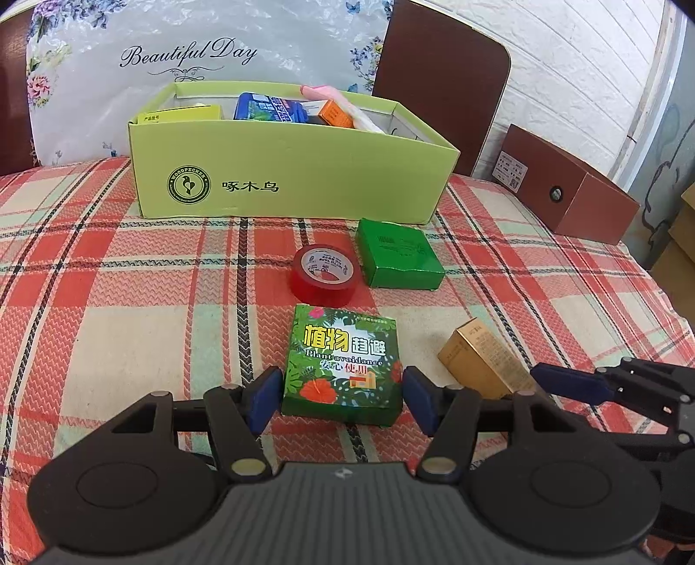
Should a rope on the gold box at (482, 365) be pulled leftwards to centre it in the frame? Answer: yes
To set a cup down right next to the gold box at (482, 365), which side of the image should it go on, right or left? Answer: right
